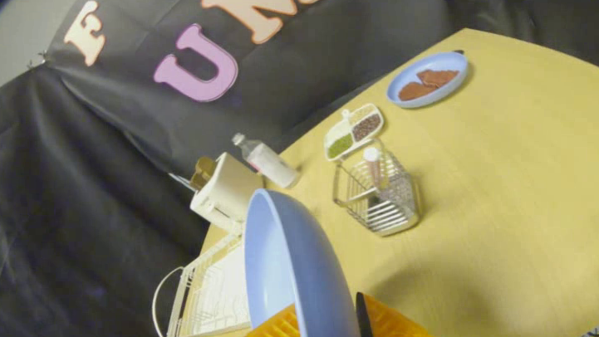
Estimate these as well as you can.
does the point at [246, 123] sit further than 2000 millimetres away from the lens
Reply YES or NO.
NO
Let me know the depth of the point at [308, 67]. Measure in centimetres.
86.2 centimetres from the camera.
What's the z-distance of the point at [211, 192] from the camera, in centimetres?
It's roughly 64.0 centimetres from the lens.
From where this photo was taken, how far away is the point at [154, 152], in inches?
Somewhere near 43.1 inches.
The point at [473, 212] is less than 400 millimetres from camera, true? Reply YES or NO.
YES
